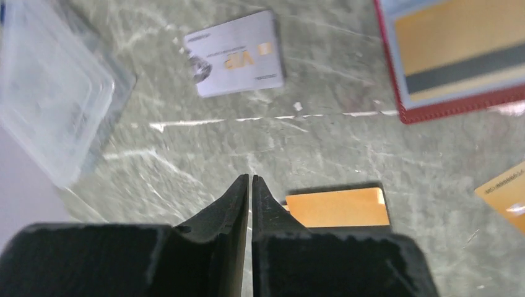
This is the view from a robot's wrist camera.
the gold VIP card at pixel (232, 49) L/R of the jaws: left
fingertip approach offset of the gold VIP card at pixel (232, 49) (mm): 124
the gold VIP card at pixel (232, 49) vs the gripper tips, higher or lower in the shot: higher
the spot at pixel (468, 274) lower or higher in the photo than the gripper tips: lower
